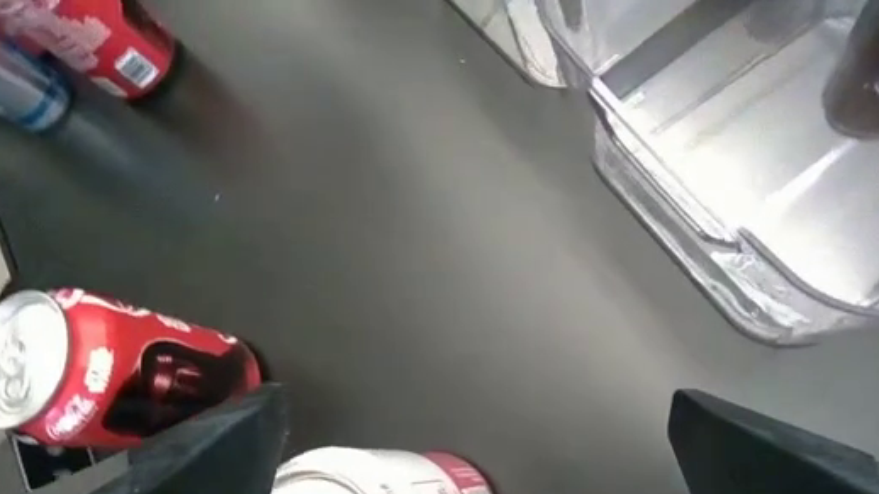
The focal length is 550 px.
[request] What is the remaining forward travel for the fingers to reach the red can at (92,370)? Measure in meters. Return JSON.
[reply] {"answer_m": 0.098}
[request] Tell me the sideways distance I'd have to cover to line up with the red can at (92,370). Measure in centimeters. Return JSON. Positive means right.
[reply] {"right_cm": -14.3}
